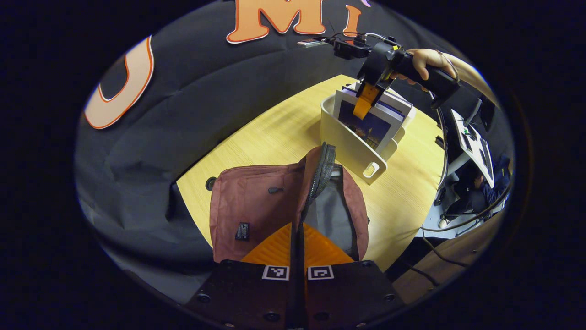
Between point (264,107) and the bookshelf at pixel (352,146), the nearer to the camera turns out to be the bookshelf at pixel (352,146).
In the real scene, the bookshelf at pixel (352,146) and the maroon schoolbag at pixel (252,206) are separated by 31cm, point to point.
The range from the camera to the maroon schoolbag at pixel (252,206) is 33cm.
